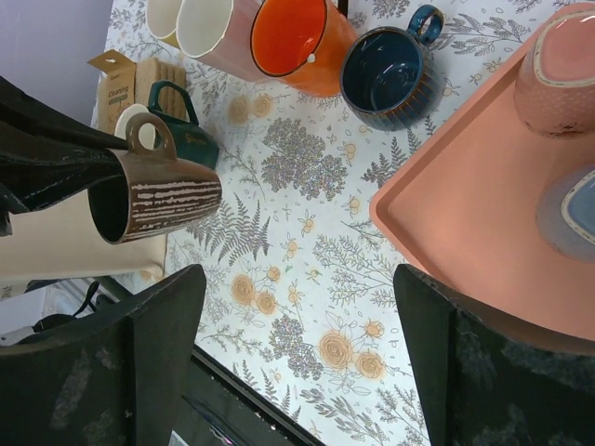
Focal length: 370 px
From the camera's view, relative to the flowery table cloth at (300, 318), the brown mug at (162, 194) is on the left.
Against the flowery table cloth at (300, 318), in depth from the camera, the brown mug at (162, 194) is closer.
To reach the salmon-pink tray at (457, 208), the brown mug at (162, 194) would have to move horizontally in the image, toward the right.
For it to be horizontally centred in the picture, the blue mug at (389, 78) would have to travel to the left.
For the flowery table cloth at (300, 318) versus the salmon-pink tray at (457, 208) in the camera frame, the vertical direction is down.
